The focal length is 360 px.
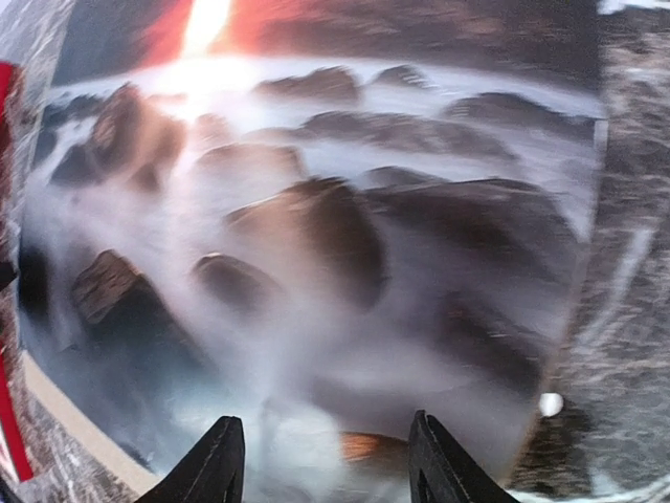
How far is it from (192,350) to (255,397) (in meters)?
0.03

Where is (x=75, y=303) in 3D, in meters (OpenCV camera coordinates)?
(-0.137, 0.028, 0.162)

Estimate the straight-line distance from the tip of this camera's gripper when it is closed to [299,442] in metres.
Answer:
0.02

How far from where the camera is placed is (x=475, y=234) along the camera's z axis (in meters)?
0.09

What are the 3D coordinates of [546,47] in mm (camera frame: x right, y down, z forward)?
(66, -61, 81)

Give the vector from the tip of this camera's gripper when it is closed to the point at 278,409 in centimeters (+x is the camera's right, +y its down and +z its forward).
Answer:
(-1.6, 0.2, 2.0)

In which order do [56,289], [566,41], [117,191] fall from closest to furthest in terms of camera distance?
1. [566,41]
2. [117,191]
3. [56,289]

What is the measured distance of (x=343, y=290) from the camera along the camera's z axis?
0.345 ft

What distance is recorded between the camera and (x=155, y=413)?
0.456 ft

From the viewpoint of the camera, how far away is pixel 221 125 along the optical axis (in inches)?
4.80

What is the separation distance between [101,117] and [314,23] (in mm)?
123

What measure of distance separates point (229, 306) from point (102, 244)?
0.08 metres

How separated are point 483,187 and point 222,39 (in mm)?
113

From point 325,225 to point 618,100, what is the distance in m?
0.10

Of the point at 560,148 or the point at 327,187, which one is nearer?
the point at 560,148

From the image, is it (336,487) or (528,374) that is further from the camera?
(336,487)

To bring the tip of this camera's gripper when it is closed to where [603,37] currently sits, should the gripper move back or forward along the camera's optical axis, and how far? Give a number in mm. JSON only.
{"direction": "back", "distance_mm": 19}

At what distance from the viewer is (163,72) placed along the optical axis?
0.14 metres

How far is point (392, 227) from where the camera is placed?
100mm

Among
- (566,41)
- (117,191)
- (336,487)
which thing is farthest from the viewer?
(117,191)

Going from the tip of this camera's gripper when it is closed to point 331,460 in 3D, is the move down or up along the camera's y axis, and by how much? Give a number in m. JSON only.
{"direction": "down", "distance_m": 0.018}

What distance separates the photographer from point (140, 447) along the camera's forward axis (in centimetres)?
14.6

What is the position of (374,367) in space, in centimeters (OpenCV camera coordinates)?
(1.4, 3.4, 10.2)

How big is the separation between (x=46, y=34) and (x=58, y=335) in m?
0.25

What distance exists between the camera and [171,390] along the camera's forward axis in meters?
0.13

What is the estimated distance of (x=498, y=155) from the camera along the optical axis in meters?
0.09

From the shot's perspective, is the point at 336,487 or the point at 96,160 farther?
the point at 96,160
